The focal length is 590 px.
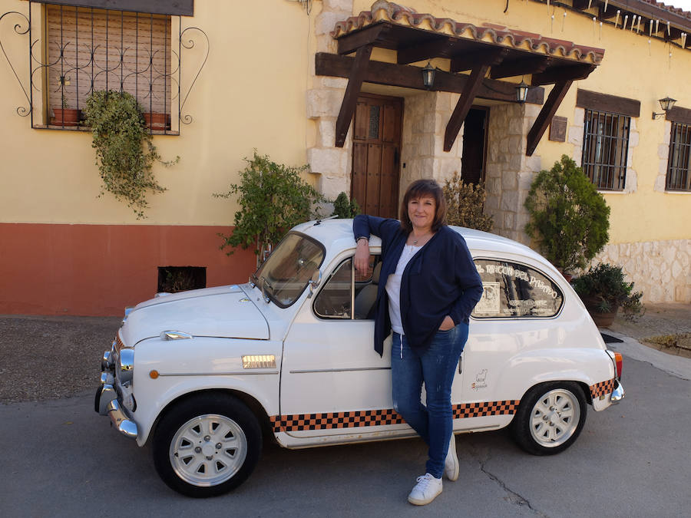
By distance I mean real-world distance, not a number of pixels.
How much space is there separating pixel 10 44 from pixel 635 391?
7644 mm

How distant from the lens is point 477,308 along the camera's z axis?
3875mm

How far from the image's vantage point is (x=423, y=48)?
732cm

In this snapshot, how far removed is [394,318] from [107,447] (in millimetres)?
2161

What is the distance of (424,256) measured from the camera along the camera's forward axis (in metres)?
3.45

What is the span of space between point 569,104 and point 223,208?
232 inches

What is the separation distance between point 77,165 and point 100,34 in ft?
5.20

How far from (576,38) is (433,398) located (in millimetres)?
8017

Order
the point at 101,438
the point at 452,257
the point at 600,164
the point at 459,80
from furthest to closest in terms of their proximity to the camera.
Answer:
the point at 600,164 > the point at 459,80 > the point at 101,438 > the point at 452,257

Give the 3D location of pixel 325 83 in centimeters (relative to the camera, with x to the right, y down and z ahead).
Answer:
(-25, -221, 742)

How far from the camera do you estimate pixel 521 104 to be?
356 inches

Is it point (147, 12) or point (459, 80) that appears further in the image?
point (459, 80)

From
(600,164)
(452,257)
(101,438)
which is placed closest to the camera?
(452,257)

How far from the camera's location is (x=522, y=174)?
30.0ft

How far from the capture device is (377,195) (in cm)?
898

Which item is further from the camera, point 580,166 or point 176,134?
point 580,166

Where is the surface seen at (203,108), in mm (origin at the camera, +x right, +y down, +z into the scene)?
(-1707, -1813, 7098)

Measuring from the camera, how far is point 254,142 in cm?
732

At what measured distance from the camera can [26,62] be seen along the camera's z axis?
6.68 m

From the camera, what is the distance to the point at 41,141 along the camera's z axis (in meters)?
6.79

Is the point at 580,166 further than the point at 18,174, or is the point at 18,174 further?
the point at 580,166

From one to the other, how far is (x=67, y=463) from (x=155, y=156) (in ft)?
13.5

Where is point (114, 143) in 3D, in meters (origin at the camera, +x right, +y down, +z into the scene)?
(-2.58, -1.29, 6.59)
